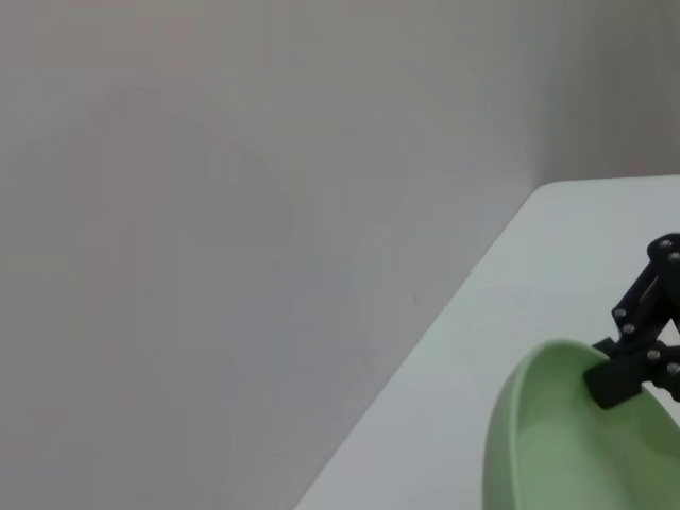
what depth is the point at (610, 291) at Roughly 61.8 cm from the viewpoint.
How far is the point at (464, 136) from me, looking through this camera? I'd say 68.6 cm.
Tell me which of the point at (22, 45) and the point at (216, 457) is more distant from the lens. The point at (216, 457) is the more distant one.
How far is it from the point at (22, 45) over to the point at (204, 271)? Best guess: 18.0 cm.
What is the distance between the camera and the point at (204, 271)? The point at (204, 271) sits about 45.8 cm away.
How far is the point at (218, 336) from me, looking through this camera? Around 47.2 cm.
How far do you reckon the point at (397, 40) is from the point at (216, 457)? Somewhere around 38.8 cm.
